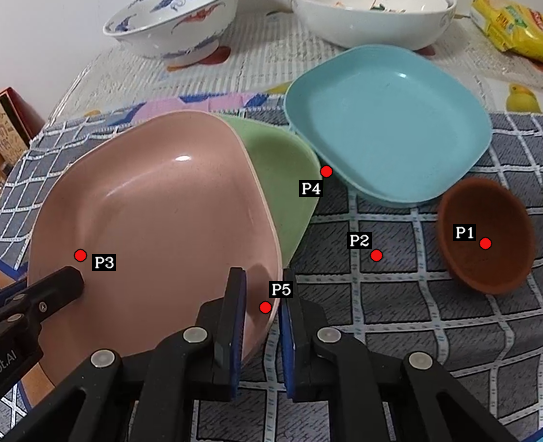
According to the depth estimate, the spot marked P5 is 11 centimeters from the camera.
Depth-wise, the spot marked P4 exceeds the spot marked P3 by 5 centimeters.
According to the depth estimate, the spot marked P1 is 15 centimeters from the camera.
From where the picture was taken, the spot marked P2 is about 17 centimeters away.
